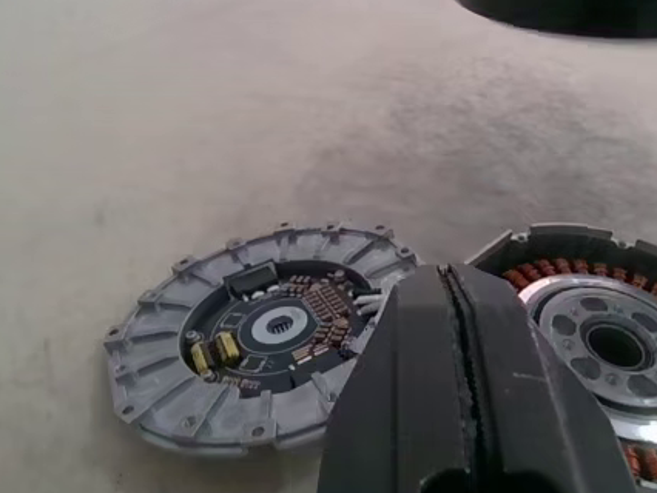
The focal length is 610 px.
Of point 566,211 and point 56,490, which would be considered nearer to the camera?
point 56,490

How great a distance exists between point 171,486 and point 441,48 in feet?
1.083

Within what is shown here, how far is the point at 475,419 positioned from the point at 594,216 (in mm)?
206

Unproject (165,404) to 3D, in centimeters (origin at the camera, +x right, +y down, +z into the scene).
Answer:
(-3.6, 3.6, 14.3)

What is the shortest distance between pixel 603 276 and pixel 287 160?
148mm

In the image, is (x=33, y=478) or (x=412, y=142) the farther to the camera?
(x=412, y=142)

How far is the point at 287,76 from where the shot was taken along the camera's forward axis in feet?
1.119

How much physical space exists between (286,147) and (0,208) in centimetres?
11.3

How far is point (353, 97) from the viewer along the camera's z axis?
12.68 inches

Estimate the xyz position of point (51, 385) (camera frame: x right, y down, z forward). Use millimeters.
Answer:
(-71, 36, 166)

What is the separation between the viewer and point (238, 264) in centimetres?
17.8

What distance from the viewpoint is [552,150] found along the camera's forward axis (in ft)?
0.946

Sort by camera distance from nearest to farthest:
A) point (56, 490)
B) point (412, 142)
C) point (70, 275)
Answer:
point (56, 490) < point (70, 275) < point (412, 142)

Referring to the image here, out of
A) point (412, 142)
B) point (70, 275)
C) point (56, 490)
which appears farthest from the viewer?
point (412, 142)

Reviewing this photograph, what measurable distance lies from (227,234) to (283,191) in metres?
0.035

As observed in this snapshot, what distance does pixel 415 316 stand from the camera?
7.6cm

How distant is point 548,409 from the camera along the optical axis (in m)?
0.061

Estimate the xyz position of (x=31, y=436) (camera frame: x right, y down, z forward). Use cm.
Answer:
(-7.0, 4.5, 15.4)

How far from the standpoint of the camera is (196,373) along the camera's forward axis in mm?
154

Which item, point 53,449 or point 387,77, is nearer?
point 53,449

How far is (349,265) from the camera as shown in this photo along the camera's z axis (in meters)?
0.175

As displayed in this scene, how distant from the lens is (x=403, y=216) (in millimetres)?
236
